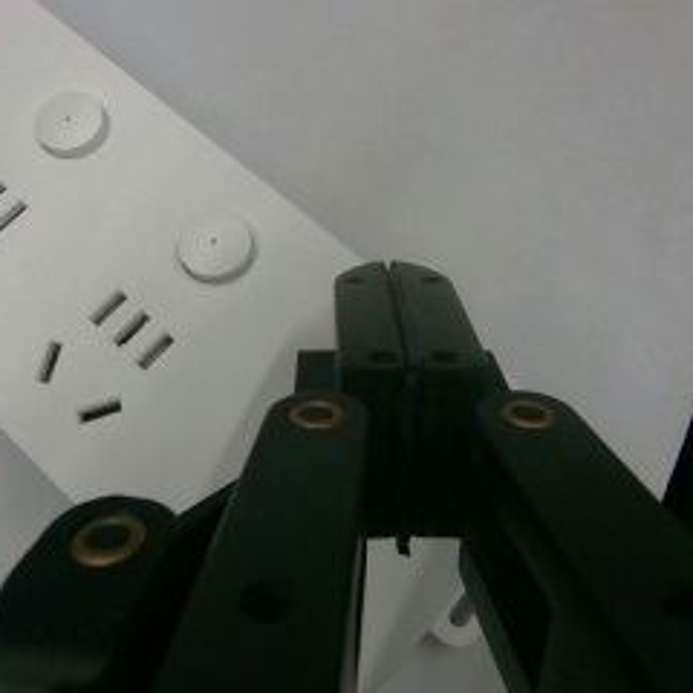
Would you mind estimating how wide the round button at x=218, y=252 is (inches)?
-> 0.6 in.
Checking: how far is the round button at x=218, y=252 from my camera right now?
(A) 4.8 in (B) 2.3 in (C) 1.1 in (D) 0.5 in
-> (A)
